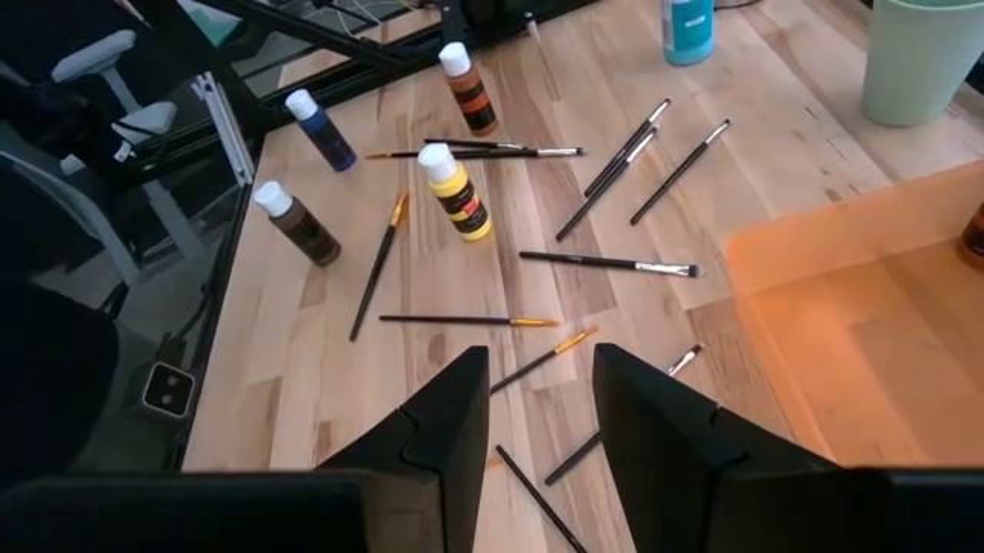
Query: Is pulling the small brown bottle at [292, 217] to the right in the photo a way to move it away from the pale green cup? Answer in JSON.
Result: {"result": "no"}
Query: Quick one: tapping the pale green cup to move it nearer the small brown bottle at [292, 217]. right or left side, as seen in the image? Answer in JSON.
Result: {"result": "right"}
